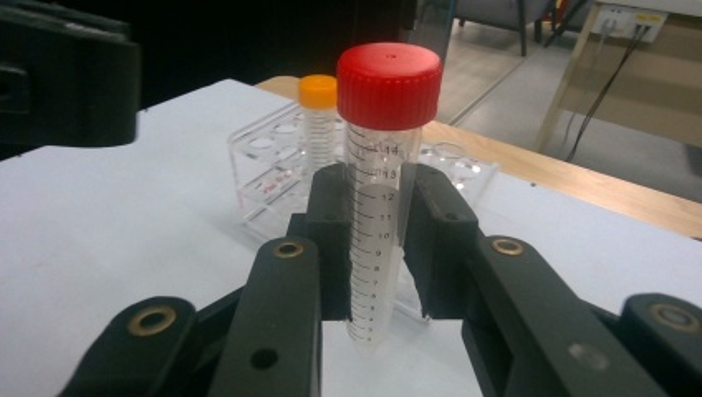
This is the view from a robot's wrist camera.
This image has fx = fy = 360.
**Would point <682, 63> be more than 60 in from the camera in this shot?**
no

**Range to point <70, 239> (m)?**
0.252 m

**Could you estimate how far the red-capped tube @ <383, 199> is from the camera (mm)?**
82 mm

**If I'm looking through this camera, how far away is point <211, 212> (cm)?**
28.2 cm

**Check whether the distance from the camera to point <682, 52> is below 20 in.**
no

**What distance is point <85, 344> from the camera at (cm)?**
19.4 cm

